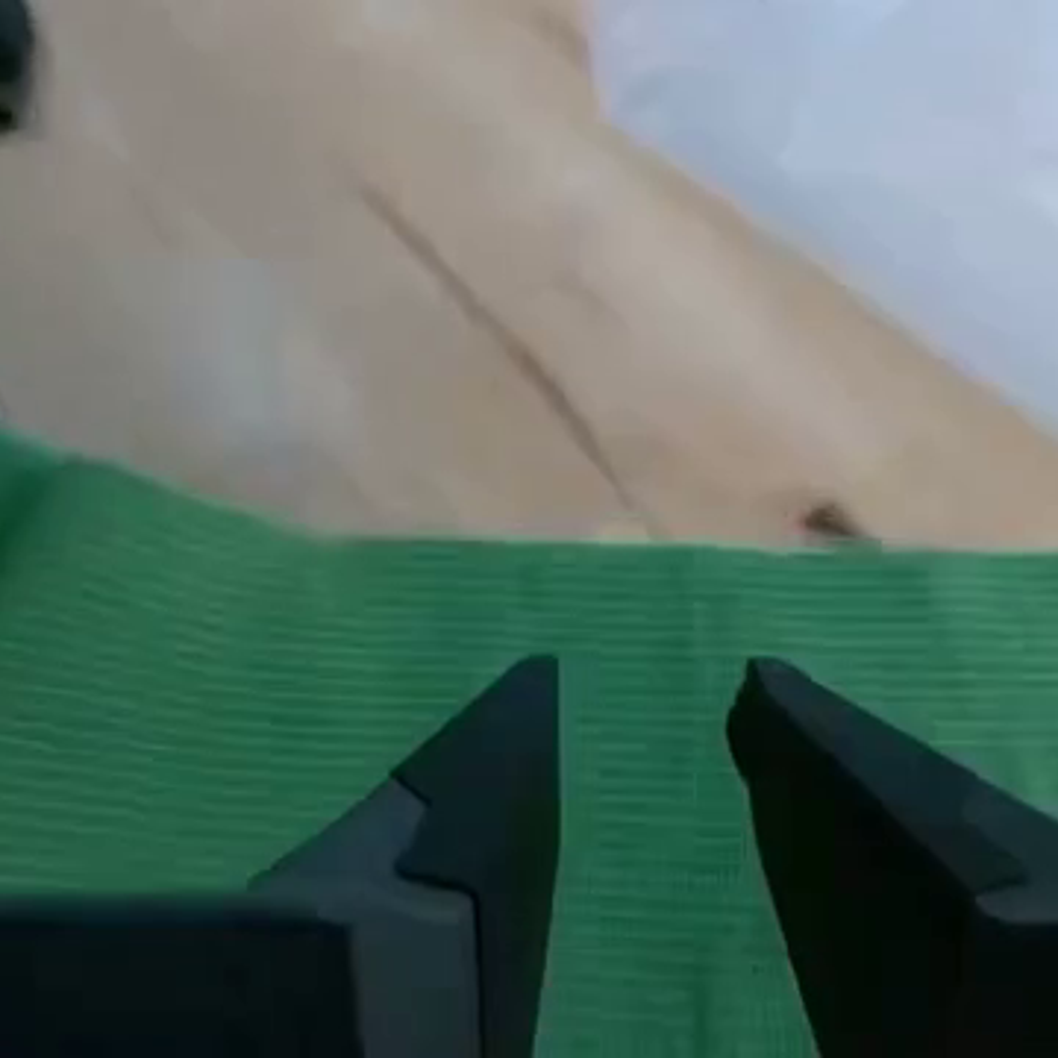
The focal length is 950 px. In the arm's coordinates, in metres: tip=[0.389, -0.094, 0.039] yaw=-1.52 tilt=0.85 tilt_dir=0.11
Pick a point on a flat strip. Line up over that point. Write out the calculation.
Flat strip: at (642, 633)
Spot straight below the gripper: (658, 781)
Error right in the image ≈ -0.002 m
Error up in the image ≈ 0.025 m
Image right, in the arm's axes = (cos(yaw), sin(yaw)) = (cos(-1.52), sin(-1.52)) = (0.051, -0.999)
Image up, in the arm's axes = (-sin(yaw), cos(yaw)) = (0.999, 0.051)
Move = error right * image right + error up * image up = -0.002 * (0.051, -0.999) + 0.025 * (0.999, 0.051) = (0.025, 0.003) m
Goal = tip + move = (0.389, -0.094) + (0.025, 0.003) = (0.414, -0.091) m
Length of the move = sqrt(0.025^2 + 0.003^2) = 0.025 m
Lined up before moving (within 0.02 m)? 0.025 >= 0.02, so no
